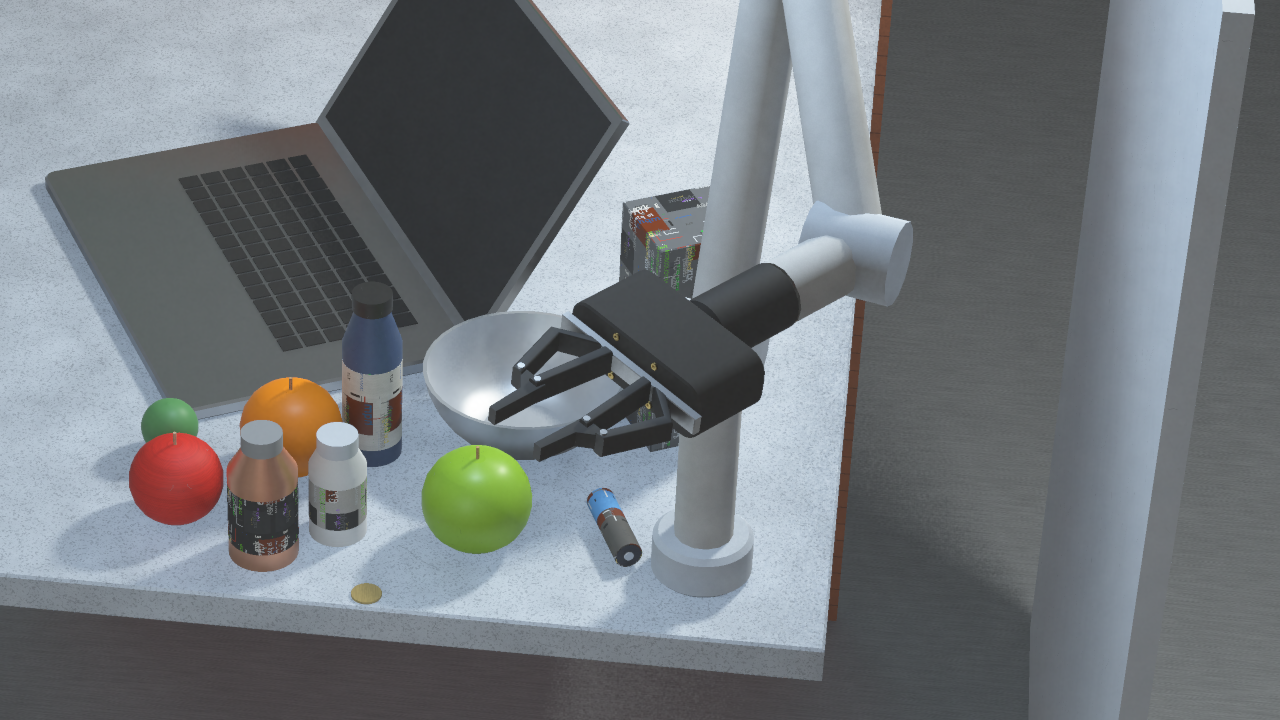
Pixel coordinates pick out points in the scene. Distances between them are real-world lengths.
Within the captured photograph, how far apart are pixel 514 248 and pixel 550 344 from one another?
625mm

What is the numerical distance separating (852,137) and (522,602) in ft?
1.560

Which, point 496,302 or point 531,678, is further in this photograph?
point 531,678

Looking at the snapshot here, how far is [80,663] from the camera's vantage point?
3888mm

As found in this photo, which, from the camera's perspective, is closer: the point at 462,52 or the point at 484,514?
the point at 484,514

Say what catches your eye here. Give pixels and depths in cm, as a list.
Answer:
- laptop (349,204): 314.7 cm

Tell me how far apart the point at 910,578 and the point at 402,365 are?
1209mm

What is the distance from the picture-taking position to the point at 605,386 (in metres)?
2.920

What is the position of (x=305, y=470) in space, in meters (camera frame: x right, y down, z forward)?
(-0.247, 0.081, 2.835)

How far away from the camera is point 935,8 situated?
16.560 feet

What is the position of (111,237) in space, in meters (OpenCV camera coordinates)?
(-0.425, -0.099, 3.093)

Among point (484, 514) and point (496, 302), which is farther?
point (496, 302)

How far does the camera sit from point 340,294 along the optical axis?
119.62 inches

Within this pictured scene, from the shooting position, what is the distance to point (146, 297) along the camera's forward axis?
119.12 inches

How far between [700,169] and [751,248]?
0.606 meters

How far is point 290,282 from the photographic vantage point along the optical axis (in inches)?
120.12

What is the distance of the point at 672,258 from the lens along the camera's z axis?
2808 millimetres

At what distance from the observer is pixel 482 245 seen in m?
3.012
